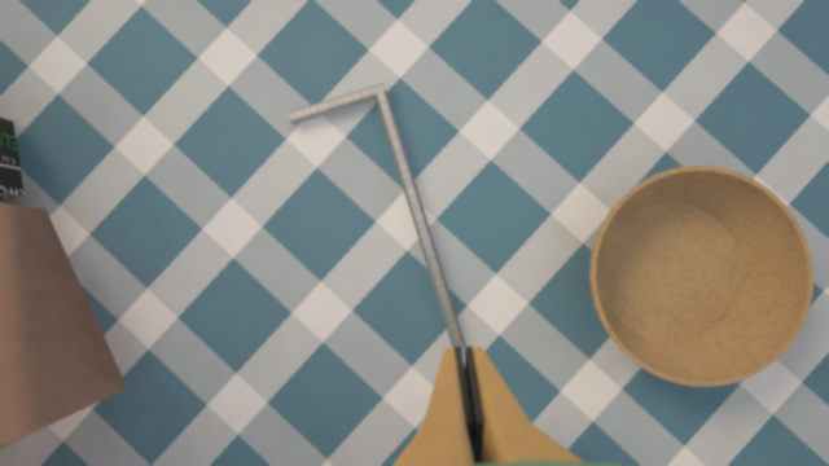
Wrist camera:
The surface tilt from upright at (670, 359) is 28 degrees.
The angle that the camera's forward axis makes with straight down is 2 degrees.
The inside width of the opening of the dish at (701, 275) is 5.0cm.
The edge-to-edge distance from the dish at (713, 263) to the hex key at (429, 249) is 3.5cm.
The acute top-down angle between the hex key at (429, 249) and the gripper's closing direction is 73 degrees.
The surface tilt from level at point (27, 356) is 90 degrees.
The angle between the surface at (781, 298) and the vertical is 23 degrees.
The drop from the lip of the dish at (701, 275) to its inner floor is 1.4cm.
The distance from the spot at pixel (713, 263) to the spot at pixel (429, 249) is 7.6cm.
